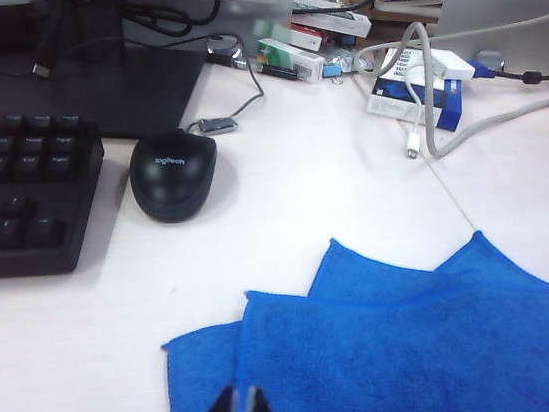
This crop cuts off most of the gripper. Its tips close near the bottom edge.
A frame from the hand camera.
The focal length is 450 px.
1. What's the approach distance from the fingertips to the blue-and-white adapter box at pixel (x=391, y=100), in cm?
41.5 centimetres
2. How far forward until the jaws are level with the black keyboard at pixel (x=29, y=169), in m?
0.199 metres
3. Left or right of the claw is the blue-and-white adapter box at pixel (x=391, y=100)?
right
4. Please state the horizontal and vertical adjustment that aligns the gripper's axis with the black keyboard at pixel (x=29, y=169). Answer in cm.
15.6 centimetres left; 3.7 centimetres down
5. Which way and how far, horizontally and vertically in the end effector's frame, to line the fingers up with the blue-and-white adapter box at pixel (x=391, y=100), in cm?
11.5 centimetres right; 5.1 centimetres down
